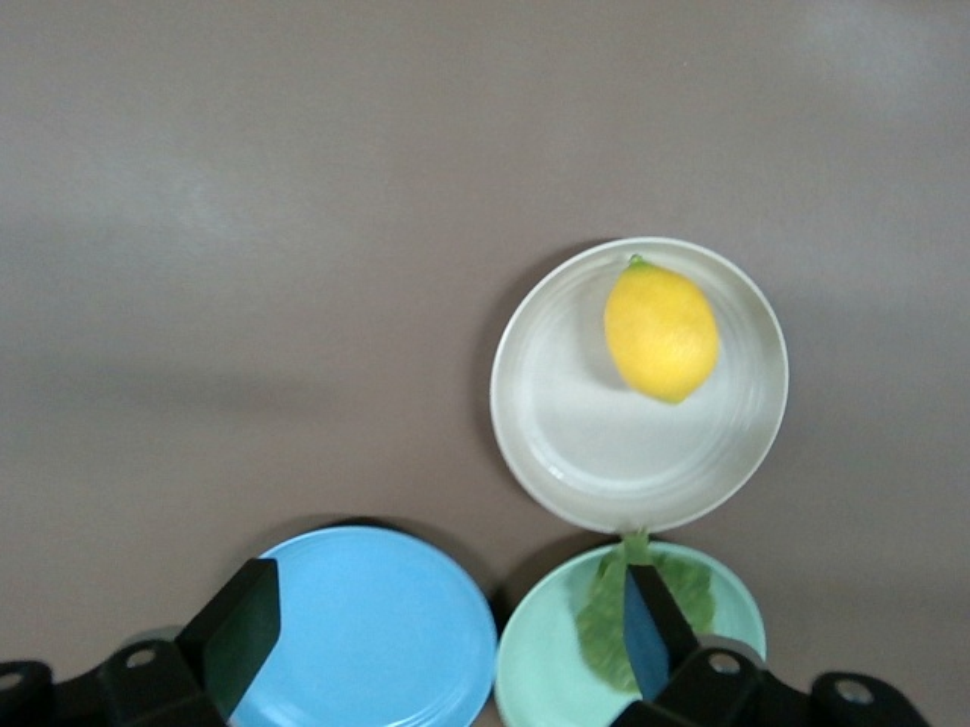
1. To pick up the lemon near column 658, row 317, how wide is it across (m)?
Around 0.072 m, I'd say.
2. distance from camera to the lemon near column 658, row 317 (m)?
It's about 0.336 m away.
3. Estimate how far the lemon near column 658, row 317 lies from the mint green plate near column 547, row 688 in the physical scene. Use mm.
Estimated: 292 mm.
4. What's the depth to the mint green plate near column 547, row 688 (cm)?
It's about 43.7 cm away.
